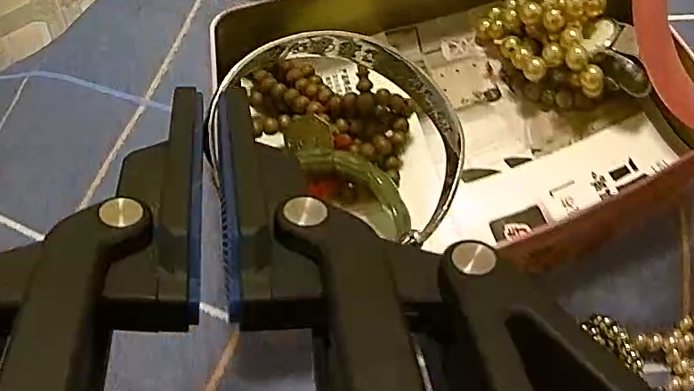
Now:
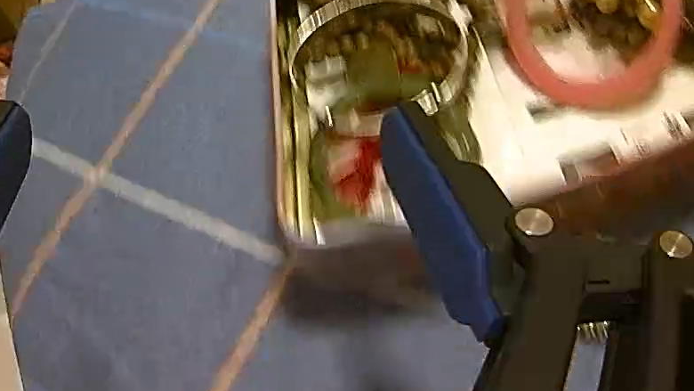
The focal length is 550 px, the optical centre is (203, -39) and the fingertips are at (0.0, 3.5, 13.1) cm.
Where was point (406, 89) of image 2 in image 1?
[339, 159]
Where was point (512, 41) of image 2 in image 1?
[445, 109]
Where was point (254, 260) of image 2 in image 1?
[209, 316]
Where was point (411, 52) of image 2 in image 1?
[347, 123]
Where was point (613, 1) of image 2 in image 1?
[540, 69]
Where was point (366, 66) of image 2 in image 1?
[302, 138]
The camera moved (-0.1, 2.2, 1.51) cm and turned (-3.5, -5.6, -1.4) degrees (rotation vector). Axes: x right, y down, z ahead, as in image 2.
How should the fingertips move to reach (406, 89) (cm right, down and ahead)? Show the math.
Match in image 1: (339, 159)
Lens distortion: too large to triangulate
Depth ≈ 19.1 cm
Right of the camera ≈ 7.5 cm
Down from the camera ≈ 4.8 cm
From the fingertips = (right, down, depth) - fingertips = (7.5, 4.8, 19.1) - (0.0, 3.5, 13.1) = (7.5, 1.3, 6.0) cm
If I closed now, would that point be between the fingertips? no
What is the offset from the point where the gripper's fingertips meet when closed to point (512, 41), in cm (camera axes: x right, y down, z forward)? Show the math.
Match in image 1: (445, 109)
Lens distortion: too large to triangulate
Depth ≈ 19.9 cm
Right of the camera ≈ 12.7 cm
Down from the camera ≈ 3.3 cm
From the fingertips = (right, down, depth) - fingertips = (12.7, 3.3, 19.9) - (0.0, 3.5, 13.1) = (12.7, -0.2, 6.8) cm
If I closed now, would that point be between the fingertips? no
